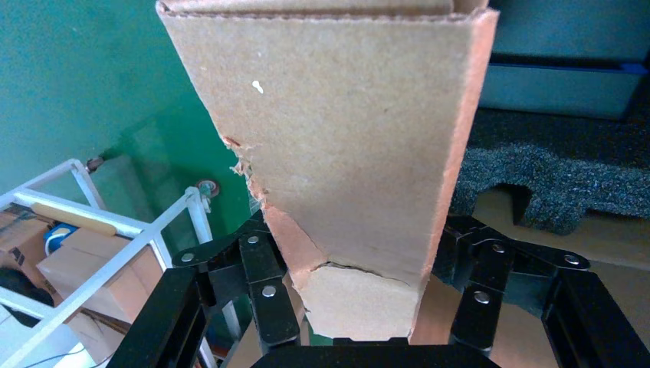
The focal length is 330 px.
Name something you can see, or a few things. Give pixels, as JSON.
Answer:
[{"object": "box", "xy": [338, 153]}]

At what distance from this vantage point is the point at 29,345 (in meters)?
0.84

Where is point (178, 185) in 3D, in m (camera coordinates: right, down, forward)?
(-0.705, -0.014, 1.594)

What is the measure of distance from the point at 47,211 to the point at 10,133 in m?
1.01

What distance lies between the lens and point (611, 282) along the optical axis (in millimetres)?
260

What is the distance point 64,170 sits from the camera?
1504 millimetres

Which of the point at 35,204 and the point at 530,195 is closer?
the point at 530,195

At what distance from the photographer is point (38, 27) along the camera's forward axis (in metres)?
1.30

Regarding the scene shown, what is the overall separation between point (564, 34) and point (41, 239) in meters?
1.61

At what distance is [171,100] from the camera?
1.29 metres

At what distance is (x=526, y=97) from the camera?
296 mm

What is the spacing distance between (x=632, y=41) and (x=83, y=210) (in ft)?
4.95

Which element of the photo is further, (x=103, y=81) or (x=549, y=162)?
(x=103, y=81)

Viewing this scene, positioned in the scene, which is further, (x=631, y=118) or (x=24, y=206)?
(x=24, y=206)

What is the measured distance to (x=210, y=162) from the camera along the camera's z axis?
4.660 feet

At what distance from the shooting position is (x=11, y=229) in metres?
1.23

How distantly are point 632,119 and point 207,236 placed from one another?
1.43 m

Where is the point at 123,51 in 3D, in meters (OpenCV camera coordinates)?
(-0.751, -0.505, 1.223)
